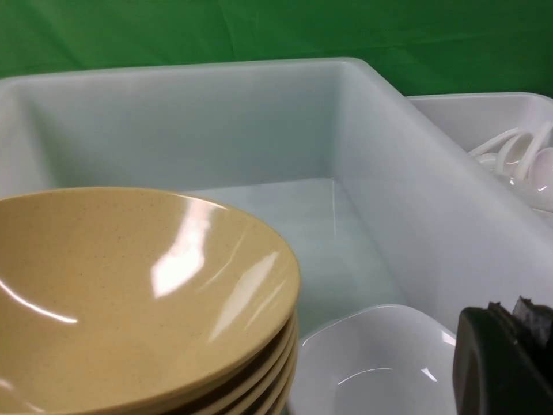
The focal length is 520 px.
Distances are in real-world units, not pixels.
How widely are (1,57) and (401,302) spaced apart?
542 mm

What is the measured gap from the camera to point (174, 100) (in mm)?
602

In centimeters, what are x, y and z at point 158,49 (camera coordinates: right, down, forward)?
(-14.2, -19.1, 64.3)

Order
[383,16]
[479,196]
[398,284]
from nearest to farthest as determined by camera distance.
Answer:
[479,196]
[398,284]
[383,16]

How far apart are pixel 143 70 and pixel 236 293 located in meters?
0.352

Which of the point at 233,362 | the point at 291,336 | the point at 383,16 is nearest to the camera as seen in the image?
the point at 233,362

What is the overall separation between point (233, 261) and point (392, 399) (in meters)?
0.144

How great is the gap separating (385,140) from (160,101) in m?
0.262

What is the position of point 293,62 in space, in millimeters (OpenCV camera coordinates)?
(20, -169, 608)

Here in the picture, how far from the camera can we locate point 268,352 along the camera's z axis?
0.253m

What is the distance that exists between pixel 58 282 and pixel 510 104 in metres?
0.572

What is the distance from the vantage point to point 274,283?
0.994 feet

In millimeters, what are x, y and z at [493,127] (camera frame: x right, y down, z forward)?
(285, -106, 673)

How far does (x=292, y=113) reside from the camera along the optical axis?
2.059 feet

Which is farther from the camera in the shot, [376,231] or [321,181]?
[321,181]

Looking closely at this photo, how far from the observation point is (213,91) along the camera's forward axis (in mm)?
602

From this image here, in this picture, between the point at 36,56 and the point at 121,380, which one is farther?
the point at 36,56

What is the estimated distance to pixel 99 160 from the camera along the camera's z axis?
627 mm

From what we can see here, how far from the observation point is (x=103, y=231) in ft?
1.216

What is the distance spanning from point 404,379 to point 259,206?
311mm

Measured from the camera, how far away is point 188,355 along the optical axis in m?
0.317

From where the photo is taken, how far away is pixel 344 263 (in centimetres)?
52.4

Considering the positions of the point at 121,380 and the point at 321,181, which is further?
the point at 321,181
